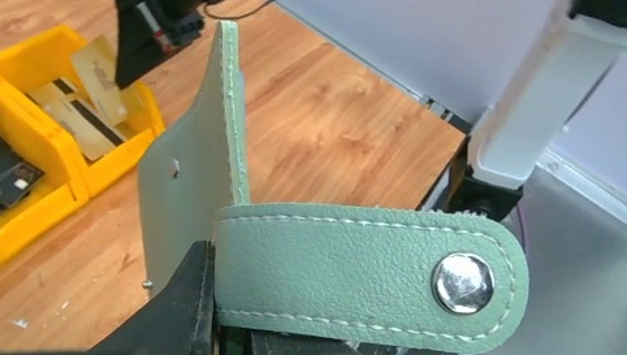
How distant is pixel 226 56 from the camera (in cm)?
12.6

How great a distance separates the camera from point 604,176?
907mm

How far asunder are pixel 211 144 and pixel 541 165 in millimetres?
848

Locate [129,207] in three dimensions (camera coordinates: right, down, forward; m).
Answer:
(-0.201, 0.033, 0.593)

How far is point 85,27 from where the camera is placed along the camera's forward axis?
73.6cm

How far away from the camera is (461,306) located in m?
0.090

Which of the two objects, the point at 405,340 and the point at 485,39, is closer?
the point at 405,340

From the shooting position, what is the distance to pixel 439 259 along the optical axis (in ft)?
0.300

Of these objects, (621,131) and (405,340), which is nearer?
(405,340)

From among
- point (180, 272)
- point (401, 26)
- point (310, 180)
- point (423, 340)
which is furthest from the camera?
point (401, 26)

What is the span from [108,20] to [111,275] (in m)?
0.397

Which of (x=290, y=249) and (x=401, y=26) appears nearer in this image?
(x=290, y=249)

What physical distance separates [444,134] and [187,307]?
79.6cm

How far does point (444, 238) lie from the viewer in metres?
0.092

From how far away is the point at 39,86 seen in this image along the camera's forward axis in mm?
635

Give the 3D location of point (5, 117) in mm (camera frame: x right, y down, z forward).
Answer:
(-313, -62, 536)

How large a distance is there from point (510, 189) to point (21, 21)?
63.1 centimetres

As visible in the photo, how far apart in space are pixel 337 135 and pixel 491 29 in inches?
11.50

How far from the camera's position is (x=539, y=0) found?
2.663 feet

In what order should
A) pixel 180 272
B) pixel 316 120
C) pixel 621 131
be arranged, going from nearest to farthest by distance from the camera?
pixel 180 272 → pixel 316 120 → pixel 621 131

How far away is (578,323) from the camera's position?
28.55 inches

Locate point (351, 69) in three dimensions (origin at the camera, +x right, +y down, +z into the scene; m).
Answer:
(0.056, -0.165, 0.881)

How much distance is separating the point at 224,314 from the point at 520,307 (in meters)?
0.048
